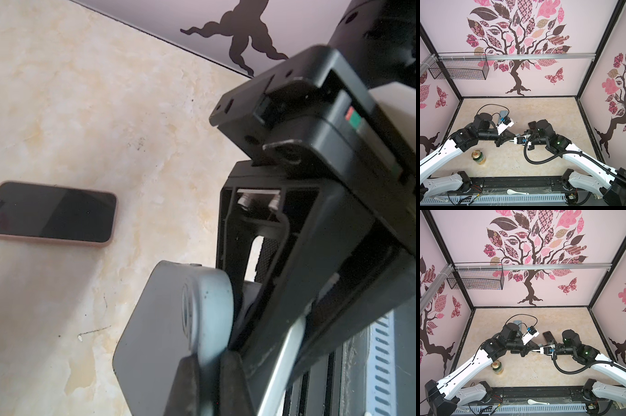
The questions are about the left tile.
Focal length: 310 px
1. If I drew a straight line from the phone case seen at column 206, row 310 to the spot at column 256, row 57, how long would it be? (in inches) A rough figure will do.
27 in
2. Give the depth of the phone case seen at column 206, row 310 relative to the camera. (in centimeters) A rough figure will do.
9 cm
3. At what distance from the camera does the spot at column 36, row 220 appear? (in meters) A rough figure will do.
0.38 m
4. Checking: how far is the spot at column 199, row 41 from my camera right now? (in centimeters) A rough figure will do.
68 cm
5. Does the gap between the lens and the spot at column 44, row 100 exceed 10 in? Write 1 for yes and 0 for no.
1
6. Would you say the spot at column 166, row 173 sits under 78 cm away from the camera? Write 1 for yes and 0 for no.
1
